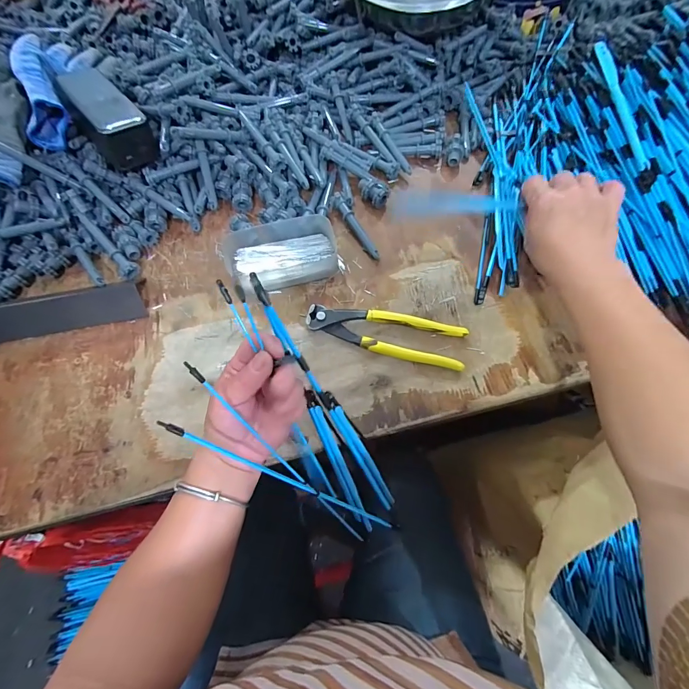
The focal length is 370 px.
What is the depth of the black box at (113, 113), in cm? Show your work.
Edge pixels: (71, 71), (146, 165)
Actual span across the line of sight: about 13.8 cm
Span in the image = sqrt((146 - 71)^2 + (165 - 71)^2) = 120 px
Distance from the camera = focal length * actual span / span in the image = 370 * 13.8 / 120 = 42.5 cm
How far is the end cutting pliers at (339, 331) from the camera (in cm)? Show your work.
Edge pixels: (306, 326), (463, 363)
Actual span across the line of sight: about 16.8 cm
Span in the image = sqrt((463 - 306)^2 + (363 - 326)^2) = 161 px
Distance from the camera = focal length * actual span / span in the image = 370 * 16.8 / 161 = 38.6 cm
